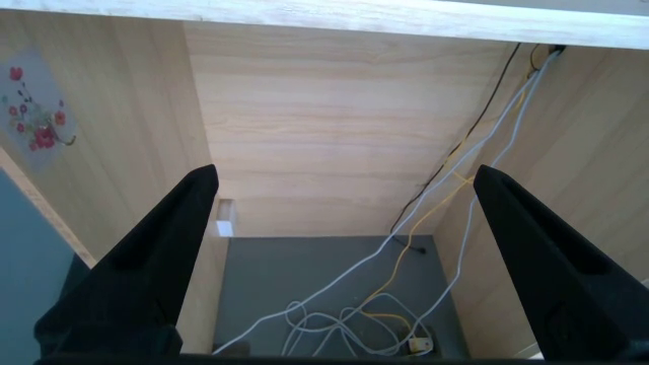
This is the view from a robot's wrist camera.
Of pixel (459,272) and pixel (581,301), which lies nearer to the camera?
pixel (581,301)

How much is the distance from pixel (178,74) to pixel (387,103)? A rough figure will do.
approximately 428mm

please estimate depth for pixel (387,103)
A rough figure will do.
approximately 747mm

